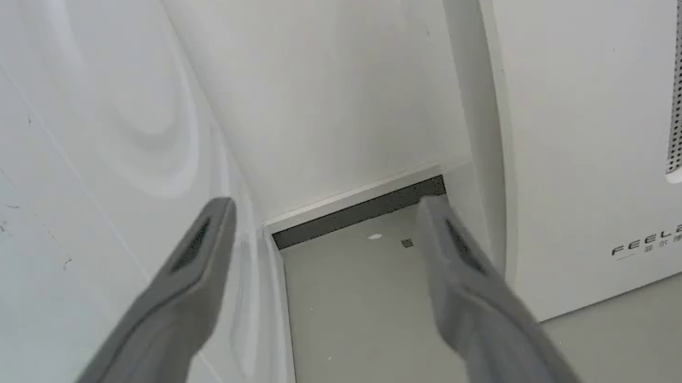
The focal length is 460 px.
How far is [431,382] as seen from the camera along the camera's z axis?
592mm

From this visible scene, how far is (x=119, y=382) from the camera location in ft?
0.209

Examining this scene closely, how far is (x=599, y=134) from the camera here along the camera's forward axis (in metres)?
0.441

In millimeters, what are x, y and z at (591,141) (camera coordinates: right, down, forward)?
(237, -48, 445)

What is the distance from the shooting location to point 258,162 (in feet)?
2.648

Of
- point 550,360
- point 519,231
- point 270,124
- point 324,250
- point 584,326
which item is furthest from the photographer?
point 324,250

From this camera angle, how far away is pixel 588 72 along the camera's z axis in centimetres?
40.4

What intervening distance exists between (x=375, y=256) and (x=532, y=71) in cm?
47.8

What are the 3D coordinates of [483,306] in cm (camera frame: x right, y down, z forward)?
(2.5, 2.0, 8.3)

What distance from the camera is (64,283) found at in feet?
0.785

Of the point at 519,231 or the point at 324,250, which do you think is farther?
the point at 324,250

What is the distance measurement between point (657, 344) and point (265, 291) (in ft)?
1.594

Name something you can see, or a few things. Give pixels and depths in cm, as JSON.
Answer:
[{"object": "white FEELBIRD appliance", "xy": [611, 85], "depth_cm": 41.5}, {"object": "washing machine", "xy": [1, 133], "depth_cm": 21.3}]

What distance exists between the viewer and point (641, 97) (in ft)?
1.399

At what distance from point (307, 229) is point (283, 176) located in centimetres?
12.7

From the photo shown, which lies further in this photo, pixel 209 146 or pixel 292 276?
pixel 292 276

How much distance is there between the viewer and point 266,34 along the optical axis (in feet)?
2.308

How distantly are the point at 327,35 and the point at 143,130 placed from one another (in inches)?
15.88
